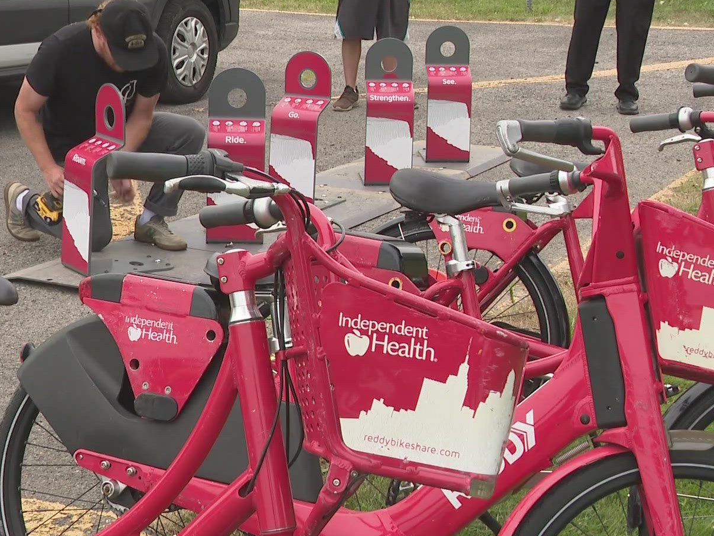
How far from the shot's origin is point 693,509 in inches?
102

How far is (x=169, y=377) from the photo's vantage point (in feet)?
9.20

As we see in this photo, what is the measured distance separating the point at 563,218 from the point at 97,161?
91.8 inches

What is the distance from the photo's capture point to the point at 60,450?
11.5 ft

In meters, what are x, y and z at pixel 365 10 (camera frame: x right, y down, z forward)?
(0.06, -2.01, 9.17)

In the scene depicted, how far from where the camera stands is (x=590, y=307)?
2.42 m

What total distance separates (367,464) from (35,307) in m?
3.36

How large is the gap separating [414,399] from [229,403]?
1.57 feet

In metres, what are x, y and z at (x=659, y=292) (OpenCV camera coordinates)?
(0.61, 0.05, 2.38)

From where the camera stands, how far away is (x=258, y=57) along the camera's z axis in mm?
11944

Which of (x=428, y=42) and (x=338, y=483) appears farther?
(x=428, y=42)

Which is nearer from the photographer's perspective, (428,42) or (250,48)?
(428,42)

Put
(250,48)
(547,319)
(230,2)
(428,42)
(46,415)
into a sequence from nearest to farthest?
(46,415)
(547,319)
(428,42)
(230,2)
(250,48)

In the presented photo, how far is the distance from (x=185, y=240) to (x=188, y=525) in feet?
12.1

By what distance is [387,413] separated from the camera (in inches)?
82.0

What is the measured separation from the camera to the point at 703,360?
7.85ft

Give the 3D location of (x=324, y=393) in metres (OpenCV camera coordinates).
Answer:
(-0.06, 0.22, 2.10)

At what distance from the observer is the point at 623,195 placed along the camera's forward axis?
2364mm

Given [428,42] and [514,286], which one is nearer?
[514,286]

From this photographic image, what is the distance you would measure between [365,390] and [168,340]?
850 millimetres

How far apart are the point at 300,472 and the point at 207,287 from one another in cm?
53

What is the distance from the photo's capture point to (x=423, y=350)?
2.04 meters

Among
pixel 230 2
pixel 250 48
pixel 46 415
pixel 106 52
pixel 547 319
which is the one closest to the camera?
pixel 46 415
